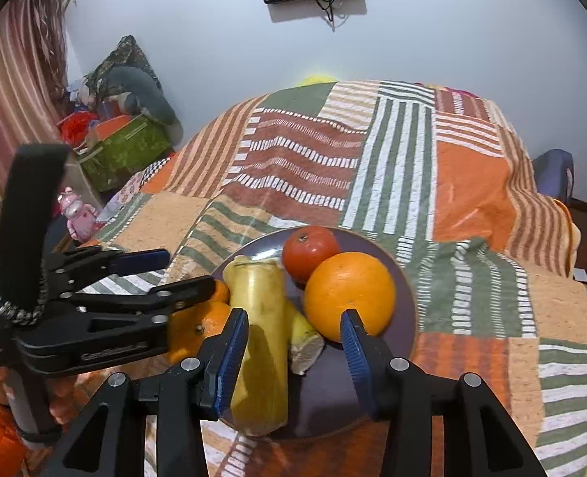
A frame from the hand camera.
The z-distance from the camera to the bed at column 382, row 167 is 30.8cm.
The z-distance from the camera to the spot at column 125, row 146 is 111.1cm.
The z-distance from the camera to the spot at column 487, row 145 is 29.2cm.
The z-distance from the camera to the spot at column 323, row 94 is 41.1cm.
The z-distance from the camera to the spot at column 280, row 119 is 36.5cm.
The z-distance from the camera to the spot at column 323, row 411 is 14.0cm.
